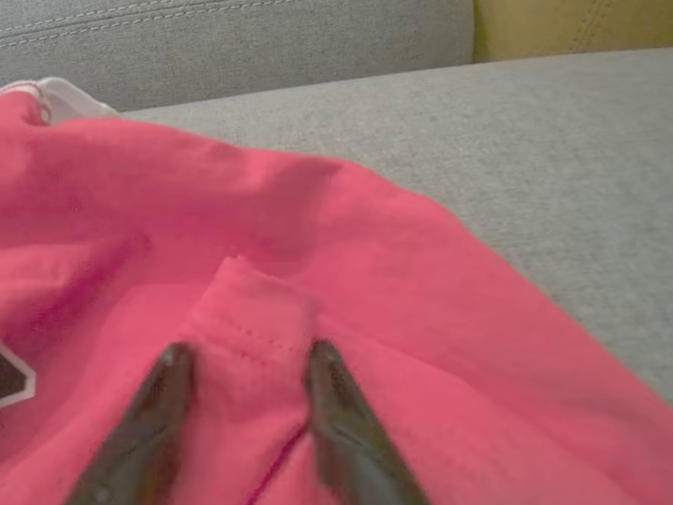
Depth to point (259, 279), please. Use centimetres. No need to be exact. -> 11
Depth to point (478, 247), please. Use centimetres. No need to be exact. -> 11
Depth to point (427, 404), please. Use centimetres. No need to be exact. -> 10
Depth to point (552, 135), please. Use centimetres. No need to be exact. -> 17
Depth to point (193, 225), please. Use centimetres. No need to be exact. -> 11
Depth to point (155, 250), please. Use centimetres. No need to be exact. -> 11
